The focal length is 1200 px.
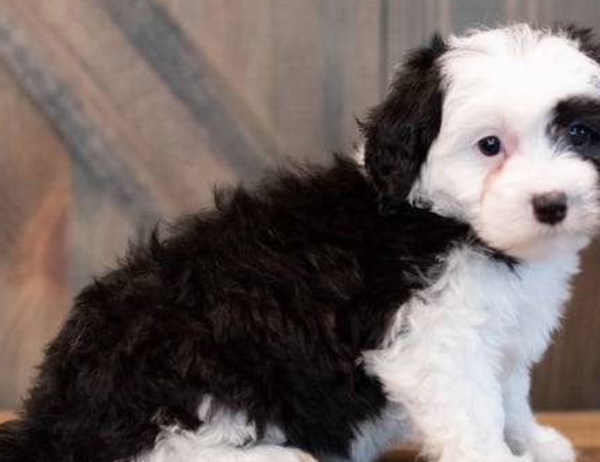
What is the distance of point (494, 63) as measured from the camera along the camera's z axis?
192cm

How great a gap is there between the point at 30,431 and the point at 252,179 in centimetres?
101

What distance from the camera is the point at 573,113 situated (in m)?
1.90

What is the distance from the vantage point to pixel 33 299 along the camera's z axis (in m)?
2.85

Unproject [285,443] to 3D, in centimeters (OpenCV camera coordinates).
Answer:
(-2, 36, 201)

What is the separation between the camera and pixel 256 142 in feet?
9.31

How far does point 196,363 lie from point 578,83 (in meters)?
0.76

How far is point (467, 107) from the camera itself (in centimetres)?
190

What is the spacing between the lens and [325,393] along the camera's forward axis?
6.48 ft

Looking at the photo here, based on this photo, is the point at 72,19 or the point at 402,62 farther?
the point at 72,19

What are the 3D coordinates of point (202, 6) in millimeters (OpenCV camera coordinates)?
(-230, -533, 2848)

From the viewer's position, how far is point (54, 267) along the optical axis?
9.33 feet

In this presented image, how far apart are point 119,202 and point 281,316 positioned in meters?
0.99

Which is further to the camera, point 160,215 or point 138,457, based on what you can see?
point 160,215

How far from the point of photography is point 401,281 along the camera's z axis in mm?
1950

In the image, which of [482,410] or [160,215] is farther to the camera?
[160,215]

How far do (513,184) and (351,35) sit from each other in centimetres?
111

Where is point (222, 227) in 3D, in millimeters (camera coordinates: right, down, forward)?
(-133, -6, 2050)

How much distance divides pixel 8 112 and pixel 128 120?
0.94 ft

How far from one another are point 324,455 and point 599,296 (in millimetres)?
1107

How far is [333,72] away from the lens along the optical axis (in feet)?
9.39
